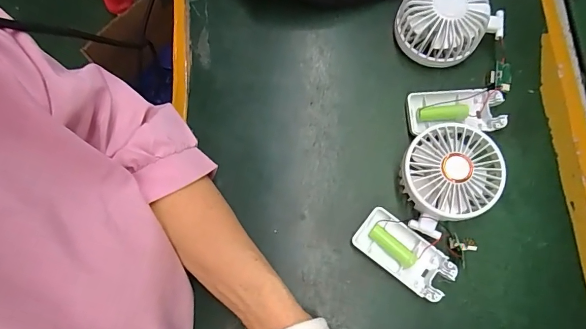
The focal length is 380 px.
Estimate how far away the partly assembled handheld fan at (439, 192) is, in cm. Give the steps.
Edge pixels: (483, 132), (392, 276)
Actual size ≈ 15.8 cm
Apparent size = sqrt((483 - 392)^2 + (276 - 132)^2) = 170 px
Depth = focal length * actual size / apparent size = 380 * 15.8 / 170 = 35.3 cm
